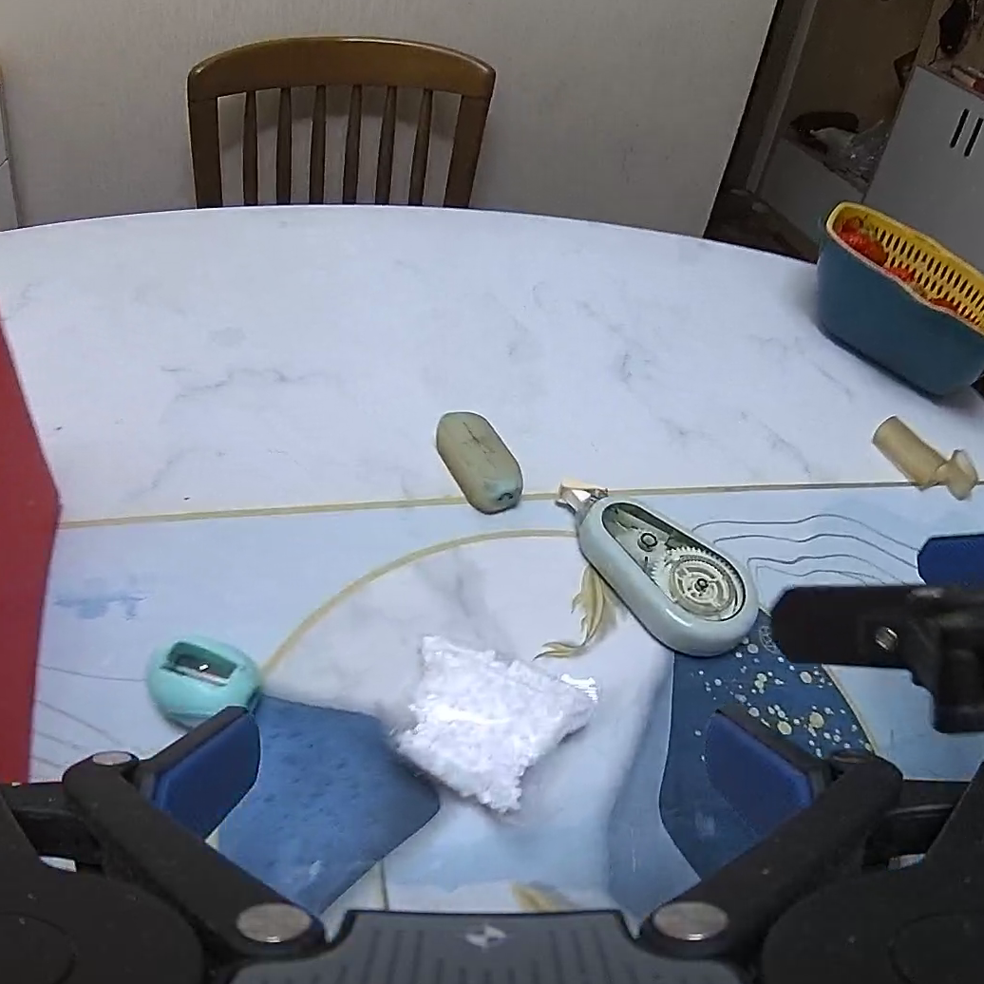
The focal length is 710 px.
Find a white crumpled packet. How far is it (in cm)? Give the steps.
Location: (491, 727)
Endpoints: (411, 693), (552, 750)
Apparent span = √((552 − 411)² + (750 − 693)²) = 152 px
Actual span ≈ 4.9 cm
Depth = focal length × actual span ÷ apparent span = 710 × 4.9 ÷ 152 = 22.9 cm
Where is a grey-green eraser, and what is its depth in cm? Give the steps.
Location: (478, 460)
Endpoints: (453, 477), (505, 444)
Apparent span = √((505 − 453)² + (477 − 444)²) = 62 px
Actual span ≈ 2.7 cm
Depth = focal length × actual span ÷ apparent span = 710 × 2.7 ÷ 62 = 30.9 cm
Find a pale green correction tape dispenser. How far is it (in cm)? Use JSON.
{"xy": [671, 576], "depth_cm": 27.6}
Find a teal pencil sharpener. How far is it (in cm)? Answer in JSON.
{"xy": [202, 678], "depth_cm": 21.2}
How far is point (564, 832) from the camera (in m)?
0.22
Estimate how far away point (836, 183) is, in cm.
223.5
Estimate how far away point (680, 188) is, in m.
1.21
